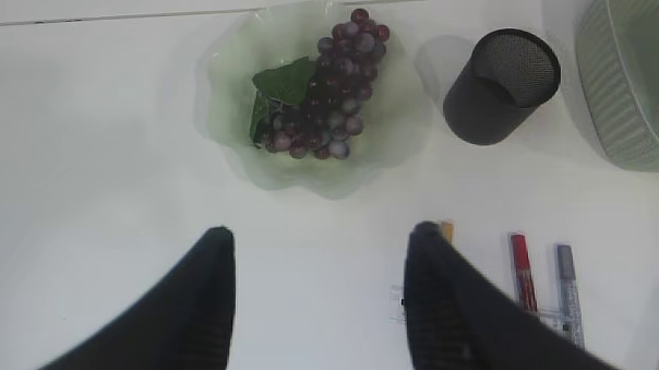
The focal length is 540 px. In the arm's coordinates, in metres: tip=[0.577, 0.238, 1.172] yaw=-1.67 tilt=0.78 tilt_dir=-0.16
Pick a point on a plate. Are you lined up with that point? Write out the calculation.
Plate: at (224, 85)
Where the gripper would land, going straight down: (286, 331)
Gap right in the image ≈ -0.070 m
Gap up in the image ≈ 0.229 m
Image right, in the arm's axes = (cos(yaw), sin(yaw)) = (cos(-1.67), sin(-1.67)) = (-0.099, -0.995)
Image up, in the arm's axes = (-sin(yaw), cos(yaw)) = (0.995, -0.099)
Move = gap right * image right + gap up * image up = -0.070 * (-0.099, -0.995) + 0.229 * (0.995, -0.099) = (0.235, 0.047) m
Goal = tip + move = (0.577, 0.238) + (0.235, 0.047) = (0.812, 0.285) m
Length of the move = sqrt(0.235^2 + 0.047^2) = 0.240 m
Lined up (within 0.02 m)? 0.240 >= 0.02, so no
